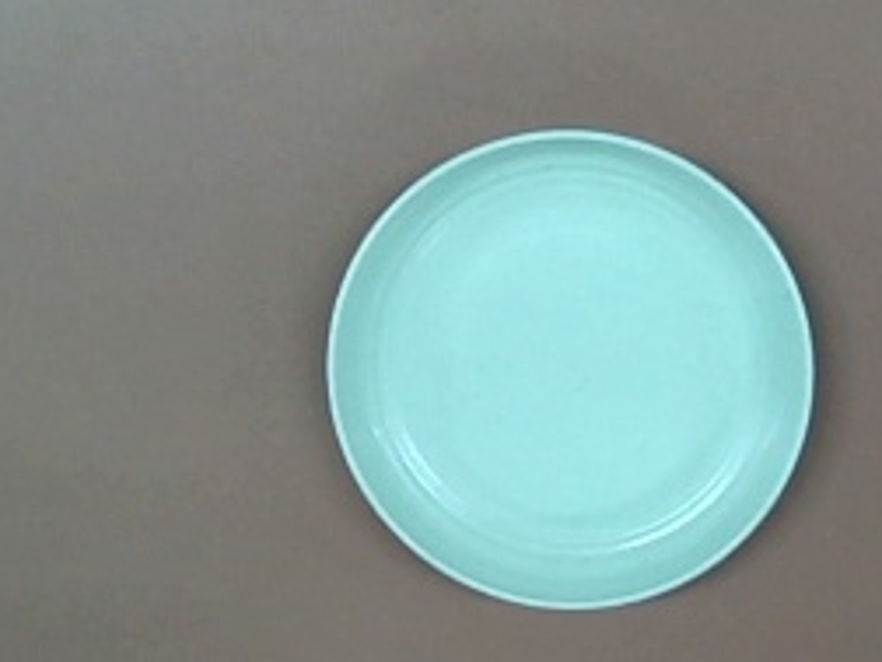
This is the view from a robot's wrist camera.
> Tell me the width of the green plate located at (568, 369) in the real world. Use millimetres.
200 millimetres
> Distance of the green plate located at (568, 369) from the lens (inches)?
22.6 inches
